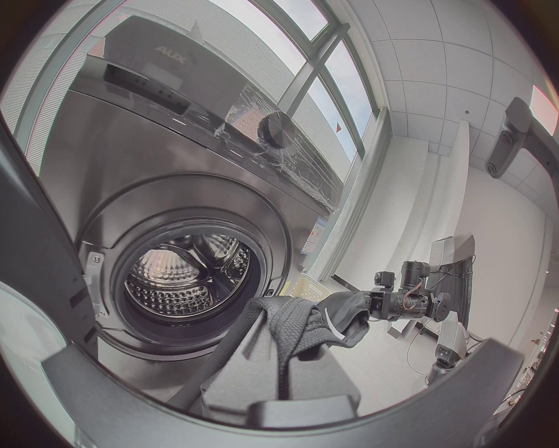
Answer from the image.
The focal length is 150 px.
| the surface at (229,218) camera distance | 0.245 m |
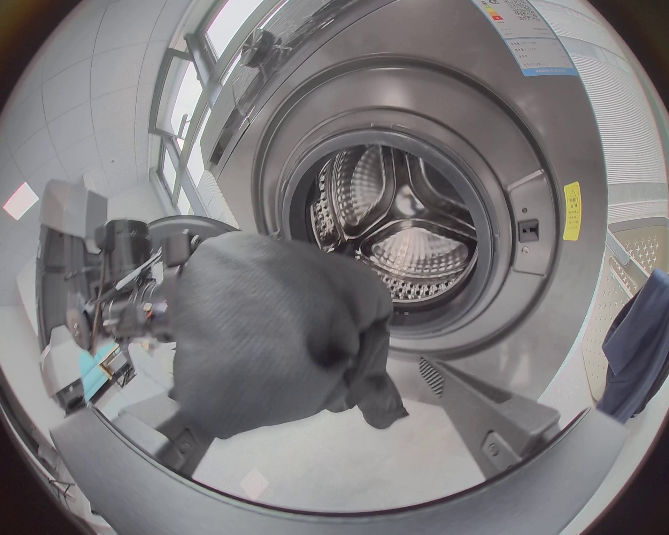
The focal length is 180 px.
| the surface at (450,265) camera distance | 0.446 m |
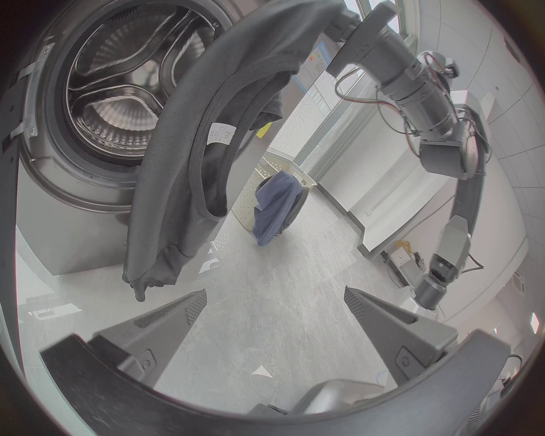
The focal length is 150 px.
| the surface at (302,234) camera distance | 1.091 m |
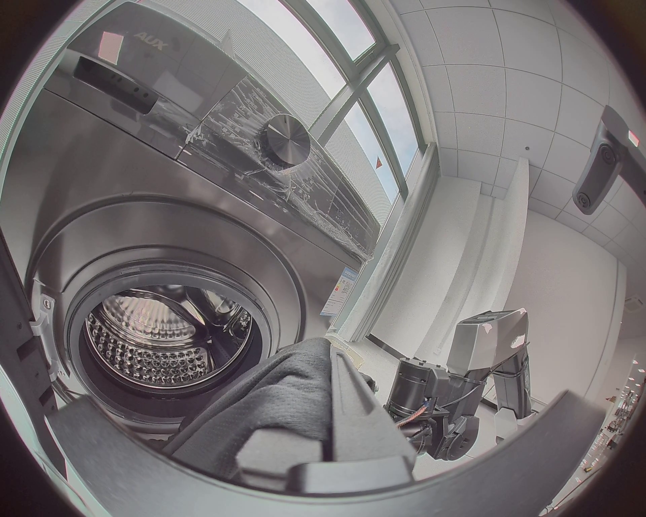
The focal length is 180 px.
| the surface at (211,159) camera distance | 0.133 m |
